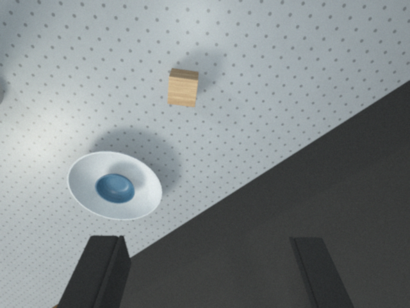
How far away from the viewer does the cube @ (182, 87) sit (centimeters)? Roughly is fine. Write numbers in words.
=> thirty-seven centimetres
I'd like the distance from the camera to the bowl @ (116, 165). [centimeters] Roughly is fine. Write numbers in words.
=> fifty centimetres
camera to the point at (268, 126) distance pls
[centimeters] Roughly is fine. Write numbers in words.
=> forty-six centimetres
